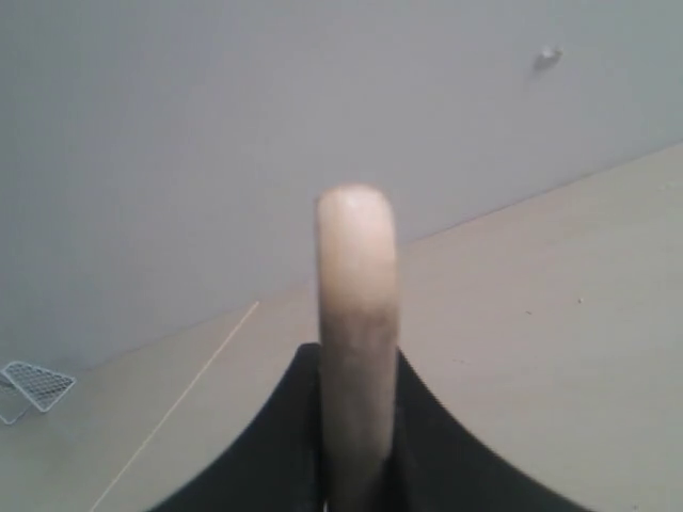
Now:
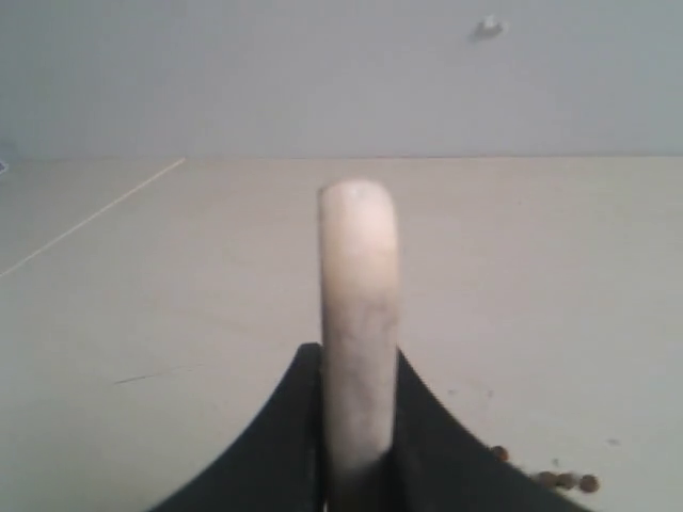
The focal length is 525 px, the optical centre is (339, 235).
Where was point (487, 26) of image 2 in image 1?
[545, 56]
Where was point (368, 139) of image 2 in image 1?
[455, 209]
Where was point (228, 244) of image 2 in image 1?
hidden
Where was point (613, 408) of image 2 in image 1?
out of view
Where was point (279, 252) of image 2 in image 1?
[428, 338]
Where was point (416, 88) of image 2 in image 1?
[493, 140]
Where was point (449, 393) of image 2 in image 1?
out of view
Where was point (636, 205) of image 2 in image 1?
out of view
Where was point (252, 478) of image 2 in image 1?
on the gripper
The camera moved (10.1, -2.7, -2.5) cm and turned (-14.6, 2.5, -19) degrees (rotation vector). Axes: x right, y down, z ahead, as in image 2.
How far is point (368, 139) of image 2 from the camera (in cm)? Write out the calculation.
Same point in image 1: (455, 209)
Lens distortion: small
With the camera's turn undone = (455, 209) rotated by (14.6, -2.5, 19) degrees = (460, 111)
Parallax in x = 460 − 368 = 92 px
Pixels from centre = 460 − 339 = 121 px
Depth = (focal length × move right − pixels from centre × move ahead) / parallax = (525 × 10.1 − 121 × (-2.5)) / 92 = (5302.5 − (-302.5)) / 92 = 5605 / 92 = 60.9 cm
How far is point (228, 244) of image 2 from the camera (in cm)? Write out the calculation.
Same point in image 1: hidden, so can't triangulate
Estimated depth ≈ 54.0 cm
